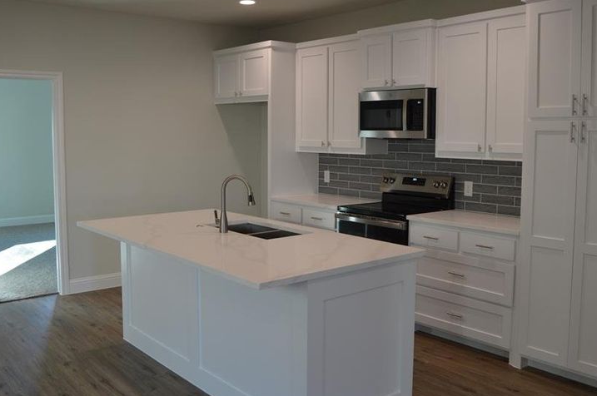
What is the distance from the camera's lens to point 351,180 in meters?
5.64

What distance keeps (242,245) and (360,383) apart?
0.93 metres

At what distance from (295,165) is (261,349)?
2.97 meters

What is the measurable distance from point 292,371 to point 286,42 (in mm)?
4110

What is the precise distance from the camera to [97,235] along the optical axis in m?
5.55

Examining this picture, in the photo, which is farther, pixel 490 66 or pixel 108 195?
pixel 108 195

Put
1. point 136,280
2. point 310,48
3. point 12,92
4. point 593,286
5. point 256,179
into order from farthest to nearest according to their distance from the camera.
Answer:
point 12,92 → point 256,179 → point 310,48 → point 136,280 → point 593,286

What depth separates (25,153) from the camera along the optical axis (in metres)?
9.08

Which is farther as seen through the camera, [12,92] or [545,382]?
[12,92]

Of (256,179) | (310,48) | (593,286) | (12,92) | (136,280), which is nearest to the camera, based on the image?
(593,286)

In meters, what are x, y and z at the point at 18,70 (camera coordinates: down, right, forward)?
(-1.09, -2.38, 5.01)

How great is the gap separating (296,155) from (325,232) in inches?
87.4

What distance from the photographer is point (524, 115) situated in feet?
11.9

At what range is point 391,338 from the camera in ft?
10.1

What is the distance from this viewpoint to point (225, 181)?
11.7 feet

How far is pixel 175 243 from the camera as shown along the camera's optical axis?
3.24 metres

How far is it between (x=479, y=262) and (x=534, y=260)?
0.40 metres

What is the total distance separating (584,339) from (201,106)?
4.17 metres

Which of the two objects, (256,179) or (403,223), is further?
(256,179)

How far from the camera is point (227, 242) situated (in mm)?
3286

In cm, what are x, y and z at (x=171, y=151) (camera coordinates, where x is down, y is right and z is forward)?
(-47, -128, 598)

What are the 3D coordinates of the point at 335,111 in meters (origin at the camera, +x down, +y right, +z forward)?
(-0.77, 0.33, 5.23)

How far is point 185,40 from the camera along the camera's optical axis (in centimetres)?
596
